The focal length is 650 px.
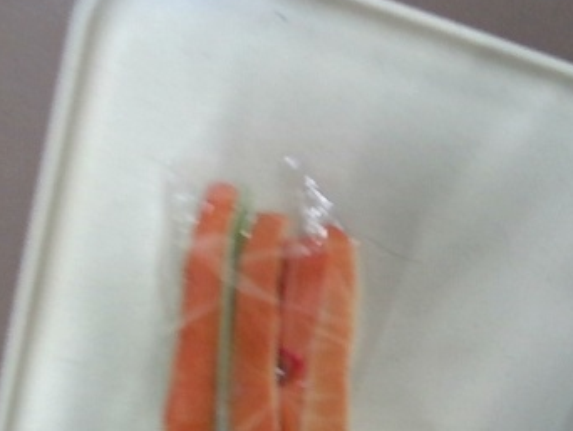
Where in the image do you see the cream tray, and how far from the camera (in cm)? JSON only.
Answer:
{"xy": [478, 190], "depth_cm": 22.5}

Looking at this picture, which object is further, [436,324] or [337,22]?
[436,324]

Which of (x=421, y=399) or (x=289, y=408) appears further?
(x=421, y=399)

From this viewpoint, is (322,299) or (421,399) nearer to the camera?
(322,299)

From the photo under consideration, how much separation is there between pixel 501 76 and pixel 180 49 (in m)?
0.104

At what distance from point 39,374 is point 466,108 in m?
0.176

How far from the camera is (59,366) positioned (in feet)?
0.746

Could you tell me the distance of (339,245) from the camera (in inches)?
7.91

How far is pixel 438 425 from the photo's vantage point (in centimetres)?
24.4

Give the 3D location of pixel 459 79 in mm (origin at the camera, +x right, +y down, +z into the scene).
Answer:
(56, -44, 216)

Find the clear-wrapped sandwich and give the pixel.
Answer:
(258, 366)

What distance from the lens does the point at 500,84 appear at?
8.55 inches

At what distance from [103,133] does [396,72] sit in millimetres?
97

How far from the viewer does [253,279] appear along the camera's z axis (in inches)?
7.76

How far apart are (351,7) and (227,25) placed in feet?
0.128

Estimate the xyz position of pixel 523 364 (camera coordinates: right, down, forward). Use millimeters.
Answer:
(89, 56, 241)

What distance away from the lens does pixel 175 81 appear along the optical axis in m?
0.209

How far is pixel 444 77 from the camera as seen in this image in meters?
0.215

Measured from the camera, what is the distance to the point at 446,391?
0.241 m
